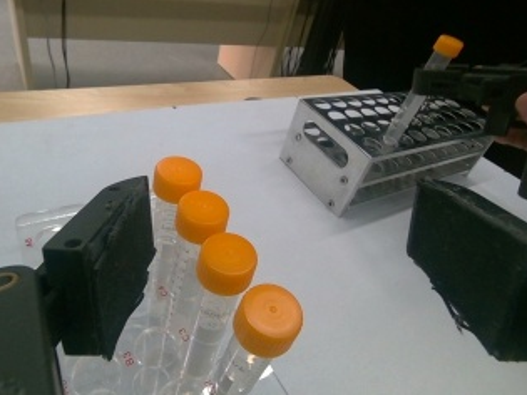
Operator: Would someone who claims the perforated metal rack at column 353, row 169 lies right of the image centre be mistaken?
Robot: No.
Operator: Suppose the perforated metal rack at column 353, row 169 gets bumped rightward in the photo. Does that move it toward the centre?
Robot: No.
